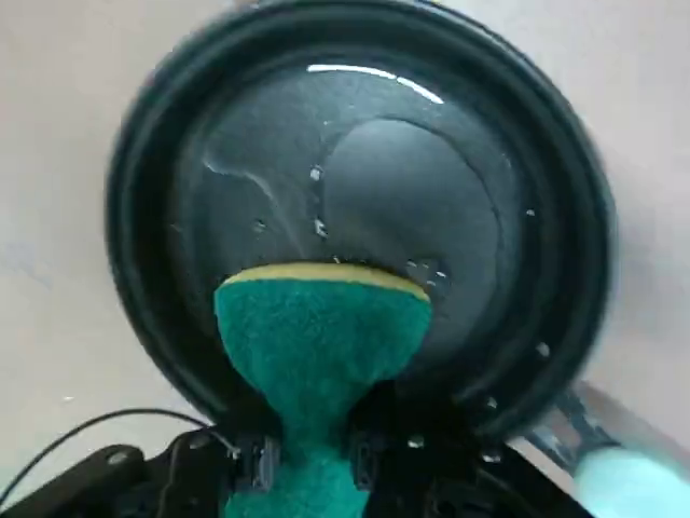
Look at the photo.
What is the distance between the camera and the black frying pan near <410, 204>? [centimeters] around 14.6 centimeters
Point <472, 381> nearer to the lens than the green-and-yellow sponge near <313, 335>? no
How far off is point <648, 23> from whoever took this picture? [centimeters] around 11.7 centimeters
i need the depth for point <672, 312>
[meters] around 0.140 meters
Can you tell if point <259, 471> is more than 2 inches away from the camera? yes
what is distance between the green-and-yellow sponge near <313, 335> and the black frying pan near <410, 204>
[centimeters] around 5.7 centimeters
